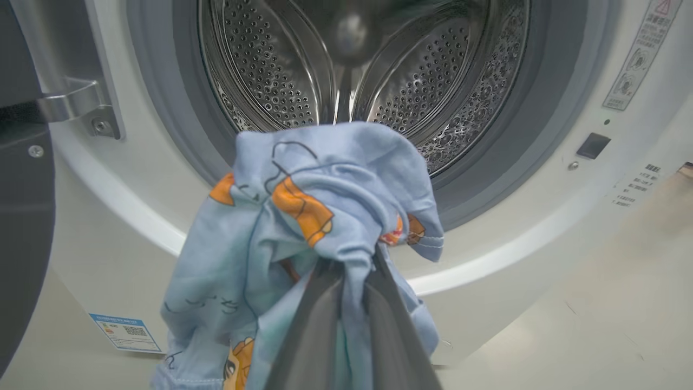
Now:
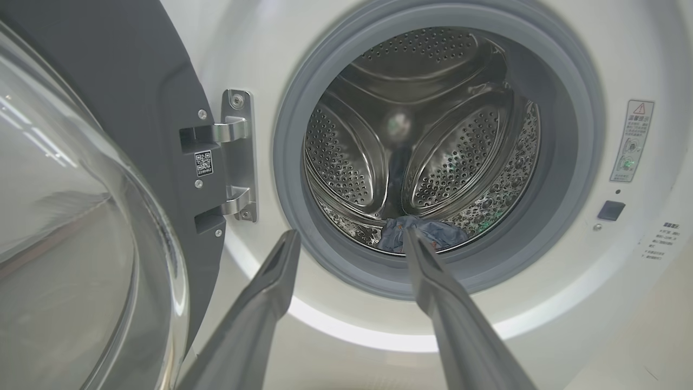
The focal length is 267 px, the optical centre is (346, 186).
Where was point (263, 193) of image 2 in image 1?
[123, 92]
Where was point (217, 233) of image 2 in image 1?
[34, 151]
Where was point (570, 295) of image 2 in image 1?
[524, 241]
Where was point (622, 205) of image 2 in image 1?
[607, 139]
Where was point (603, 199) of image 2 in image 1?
[588, 130]
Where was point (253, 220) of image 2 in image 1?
[116, 136]
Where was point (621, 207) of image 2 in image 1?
[605, 143]
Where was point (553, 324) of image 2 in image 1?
[501, 270]
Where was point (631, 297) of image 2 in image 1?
[586, 244]
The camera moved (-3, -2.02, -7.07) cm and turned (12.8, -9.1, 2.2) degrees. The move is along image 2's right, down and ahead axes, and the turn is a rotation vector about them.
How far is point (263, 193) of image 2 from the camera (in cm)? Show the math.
In image 1: (123, 92)
Lens distortion: too large to triangulate
Depth by eye ≈ 25.5 cm
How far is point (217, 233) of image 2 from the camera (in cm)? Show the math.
In image 1: (34, 151)
Lens distortion: too large to triangulate
Depth by eye ≈ 22.0 cm
